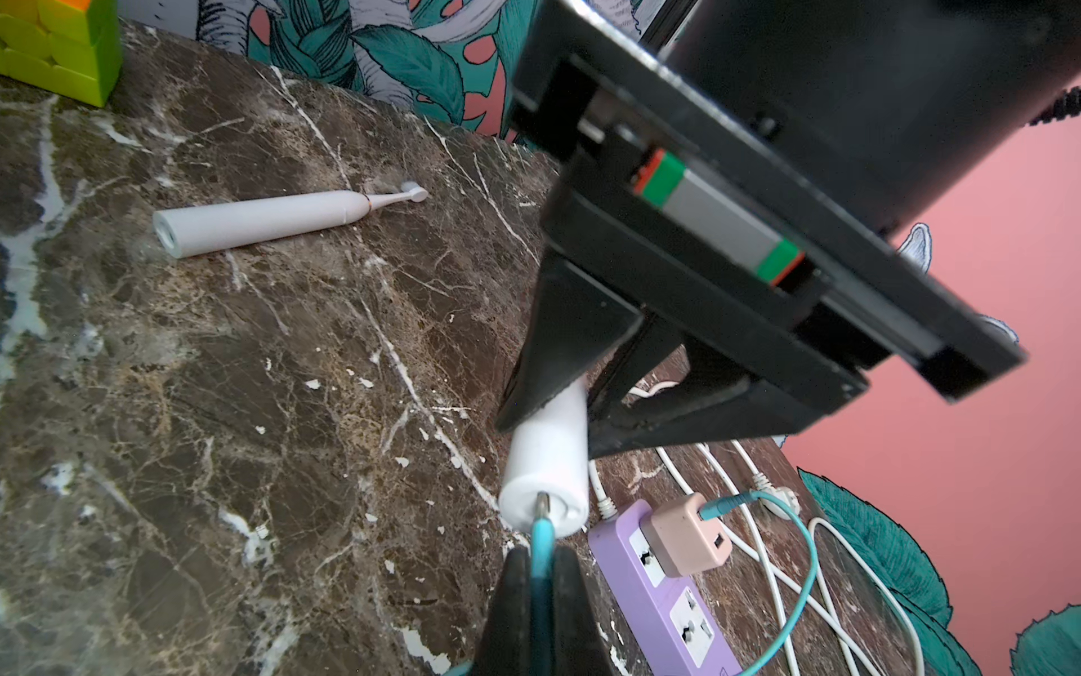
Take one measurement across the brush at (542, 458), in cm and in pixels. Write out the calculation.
Actual size: about 2.3 cm
Opposite edges: (507, 459), (587, 457)
Apparent size = sqrt((587 - 507)^2 + (459 - 457)^2) = 80 px
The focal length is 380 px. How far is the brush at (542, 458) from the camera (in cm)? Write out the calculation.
Depth = focal length * actual size / apparent size = 380 * 2.3 / 80 = 10.9 cm
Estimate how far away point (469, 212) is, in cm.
42.7
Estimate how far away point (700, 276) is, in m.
0.063
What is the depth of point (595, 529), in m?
0.285
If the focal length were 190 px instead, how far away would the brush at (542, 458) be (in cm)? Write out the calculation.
Depth = focal length * actual size / apparent size = 190 * 2.3 / 80 = 5.5 cm
